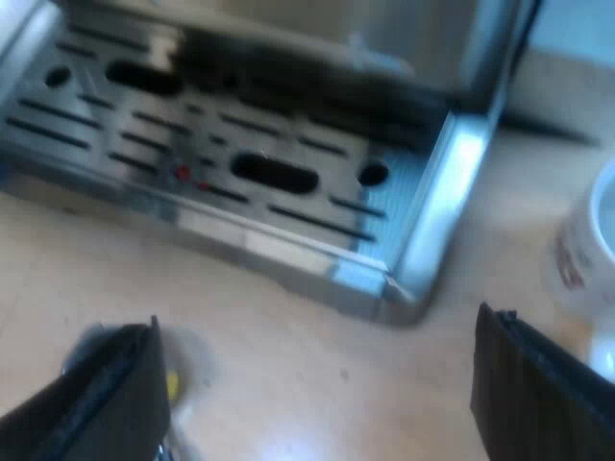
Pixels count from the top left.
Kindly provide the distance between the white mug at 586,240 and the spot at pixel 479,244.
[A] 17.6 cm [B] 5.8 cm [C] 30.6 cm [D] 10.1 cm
D

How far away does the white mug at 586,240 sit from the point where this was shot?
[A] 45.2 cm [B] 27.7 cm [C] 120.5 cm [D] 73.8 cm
B

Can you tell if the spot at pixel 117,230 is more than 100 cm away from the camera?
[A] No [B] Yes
A

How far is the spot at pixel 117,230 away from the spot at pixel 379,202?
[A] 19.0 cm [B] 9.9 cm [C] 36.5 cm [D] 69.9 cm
A

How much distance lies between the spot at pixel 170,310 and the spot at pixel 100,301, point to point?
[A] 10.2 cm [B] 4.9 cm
B

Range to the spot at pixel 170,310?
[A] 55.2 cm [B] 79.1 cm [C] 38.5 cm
C

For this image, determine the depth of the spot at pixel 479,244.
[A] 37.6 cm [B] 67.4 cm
A

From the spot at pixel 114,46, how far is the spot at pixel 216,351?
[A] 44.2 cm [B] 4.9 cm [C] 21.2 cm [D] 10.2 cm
C

